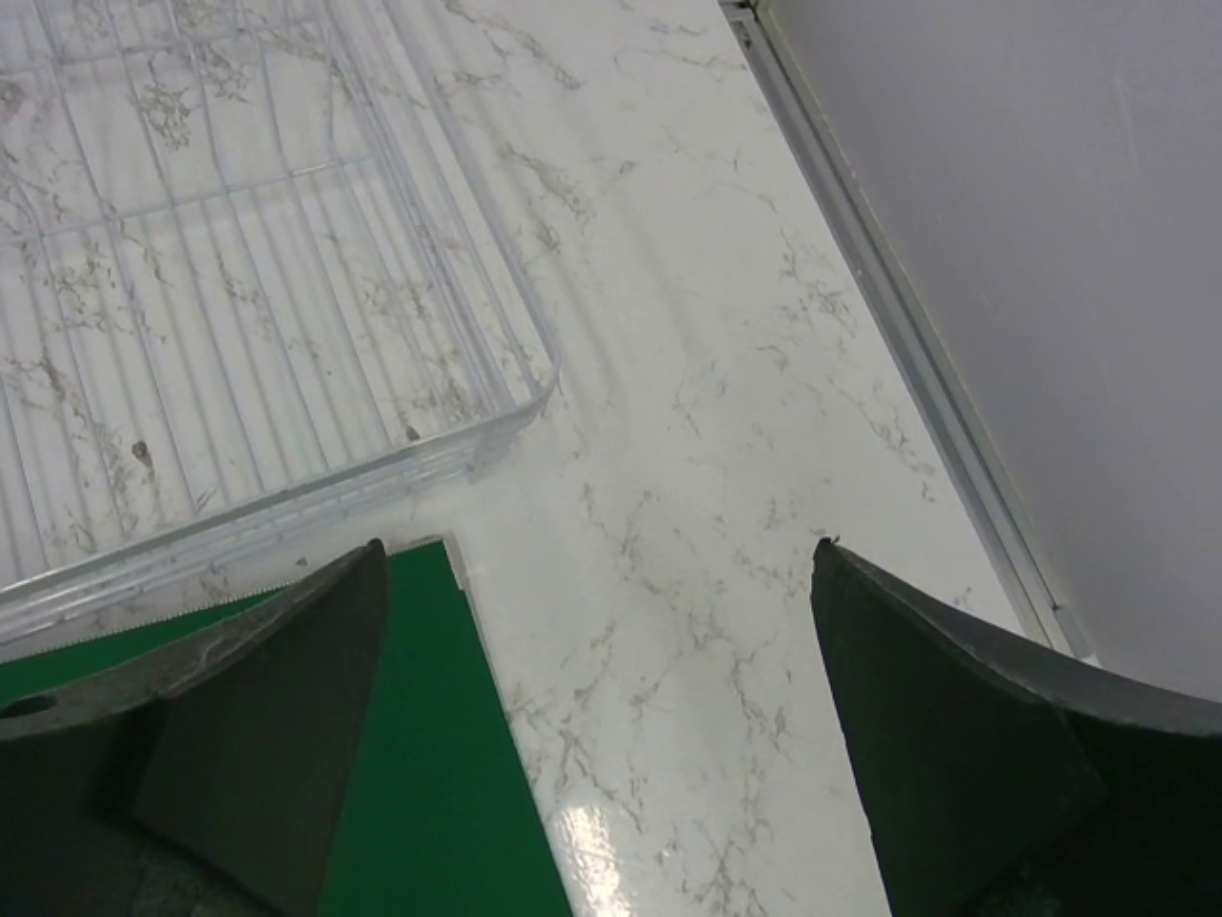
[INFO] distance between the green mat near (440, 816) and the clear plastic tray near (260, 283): 284 mm.
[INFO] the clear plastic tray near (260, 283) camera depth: 398 mm.
